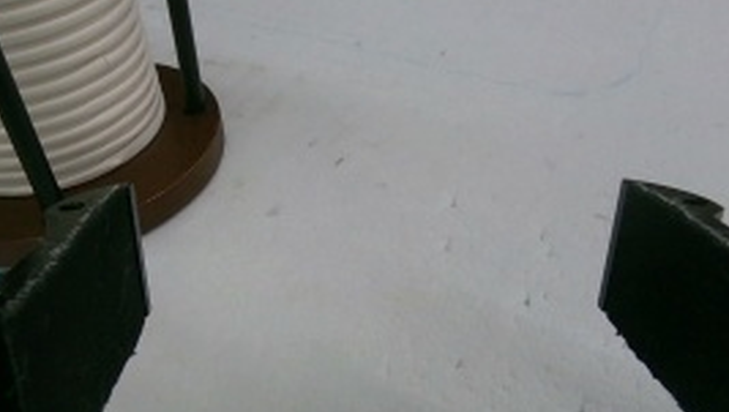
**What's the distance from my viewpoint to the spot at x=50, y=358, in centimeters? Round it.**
7

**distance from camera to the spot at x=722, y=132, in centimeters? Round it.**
22

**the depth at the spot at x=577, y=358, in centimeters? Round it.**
14

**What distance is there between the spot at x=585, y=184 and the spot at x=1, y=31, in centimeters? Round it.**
17

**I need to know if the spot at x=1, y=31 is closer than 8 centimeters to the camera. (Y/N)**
N

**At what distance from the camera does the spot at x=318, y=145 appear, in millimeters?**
213

